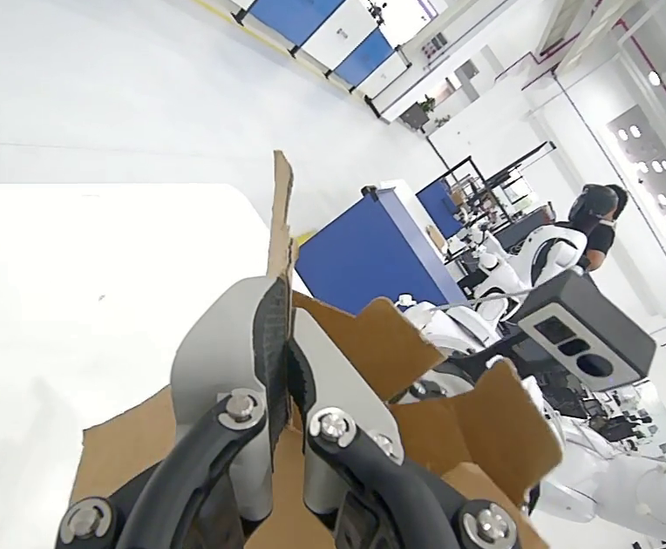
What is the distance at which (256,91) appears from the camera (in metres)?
3.597

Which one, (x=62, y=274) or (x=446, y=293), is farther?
(x=446, y=293)

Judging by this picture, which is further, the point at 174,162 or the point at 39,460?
the point at 174,162

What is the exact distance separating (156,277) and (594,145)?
787.3 centimetres

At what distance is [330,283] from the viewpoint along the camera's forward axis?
1260 millimetres

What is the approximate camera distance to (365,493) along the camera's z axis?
0.241 ft

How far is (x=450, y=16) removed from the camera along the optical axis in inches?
240.55

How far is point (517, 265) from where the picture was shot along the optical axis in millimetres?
2508

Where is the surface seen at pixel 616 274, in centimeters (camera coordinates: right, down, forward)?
(446.1, 1.3, 695.6)

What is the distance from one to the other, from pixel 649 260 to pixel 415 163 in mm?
3865

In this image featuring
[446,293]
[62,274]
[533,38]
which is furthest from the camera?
[533,38]

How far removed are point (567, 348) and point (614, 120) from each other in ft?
26.440

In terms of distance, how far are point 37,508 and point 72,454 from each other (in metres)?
0.049

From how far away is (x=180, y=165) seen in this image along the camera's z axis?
2034mm

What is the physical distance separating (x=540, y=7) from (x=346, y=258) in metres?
7.163

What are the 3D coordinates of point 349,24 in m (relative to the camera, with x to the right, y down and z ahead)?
(0.216, -3.294, 5.816)

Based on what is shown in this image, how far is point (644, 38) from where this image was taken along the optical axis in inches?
246.57

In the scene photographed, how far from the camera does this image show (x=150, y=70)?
231.5 cm

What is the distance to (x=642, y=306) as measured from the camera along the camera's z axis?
6.816m

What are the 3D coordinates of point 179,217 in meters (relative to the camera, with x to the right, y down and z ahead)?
(-0.229, -0.086, 0.612)

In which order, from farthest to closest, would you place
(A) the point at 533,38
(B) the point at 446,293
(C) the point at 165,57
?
(A) the point at 533,38 > (C) the point at 165,57 > (B) the point at 446,293

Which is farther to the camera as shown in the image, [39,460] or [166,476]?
[39,460]

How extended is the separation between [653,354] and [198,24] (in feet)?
12.807
